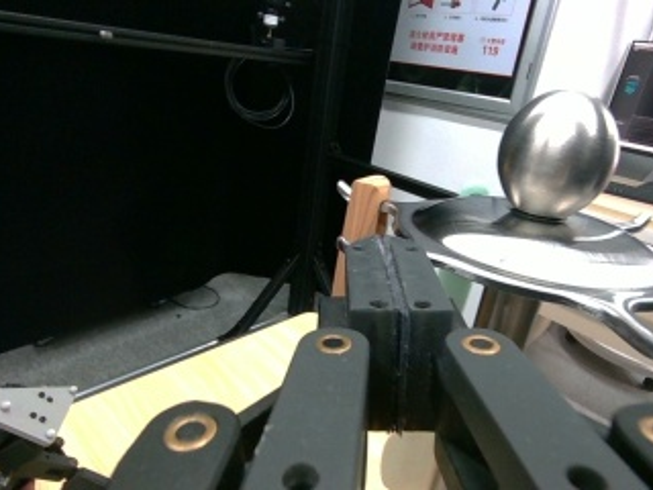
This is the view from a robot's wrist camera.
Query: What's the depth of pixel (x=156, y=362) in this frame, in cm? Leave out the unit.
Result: 144
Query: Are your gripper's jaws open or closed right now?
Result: They are closed, with the two fingertips pressed together.
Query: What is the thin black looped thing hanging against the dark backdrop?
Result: It is a coiled cable.
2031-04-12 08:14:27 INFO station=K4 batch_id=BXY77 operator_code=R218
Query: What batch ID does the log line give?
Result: BXY77
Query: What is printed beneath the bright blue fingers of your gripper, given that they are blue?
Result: Your premise is off, as my gripper's fingers are black, not blue, and I see no printing beneath them.
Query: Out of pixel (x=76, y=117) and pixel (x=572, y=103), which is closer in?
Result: pixel (x=572, y=103)
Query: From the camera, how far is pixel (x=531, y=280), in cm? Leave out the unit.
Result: 10
